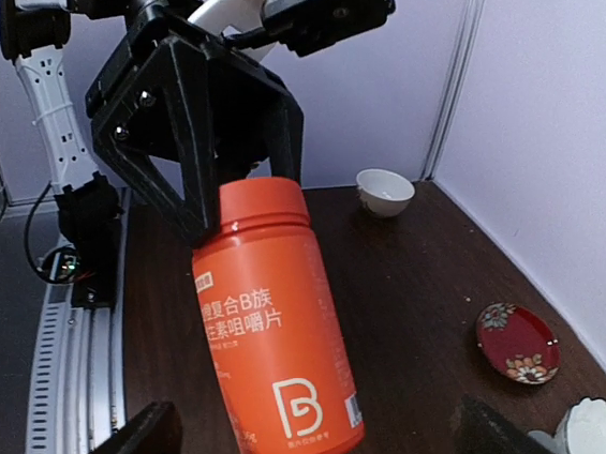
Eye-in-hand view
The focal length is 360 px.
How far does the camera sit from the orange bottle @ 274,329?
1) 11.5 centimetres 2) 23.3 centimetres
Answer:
1
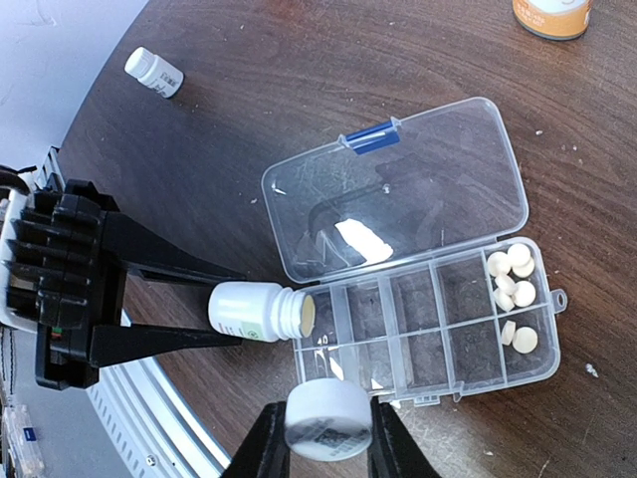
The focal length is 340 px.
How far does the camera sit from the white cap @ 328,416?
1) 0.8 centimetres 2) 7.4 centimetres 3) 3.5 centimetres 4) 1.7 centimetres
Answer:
2
